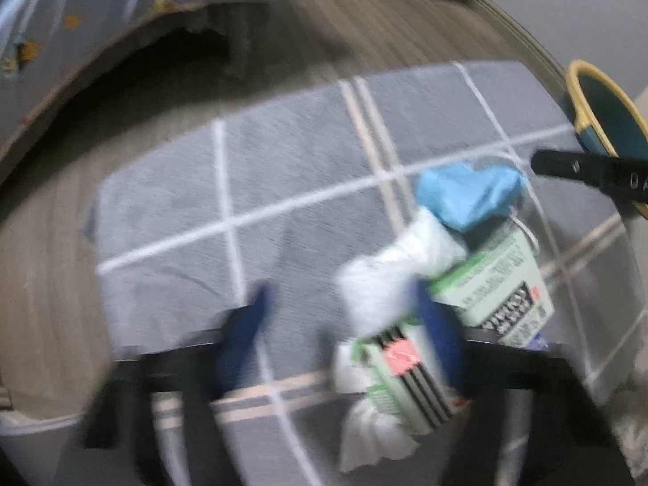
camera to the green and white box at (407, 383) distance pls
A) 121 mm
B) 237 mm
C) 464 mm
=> A) 121 mm
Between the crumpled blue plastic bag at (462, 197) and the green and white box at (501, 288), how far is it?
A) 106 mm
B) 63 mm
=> B) 63 mm
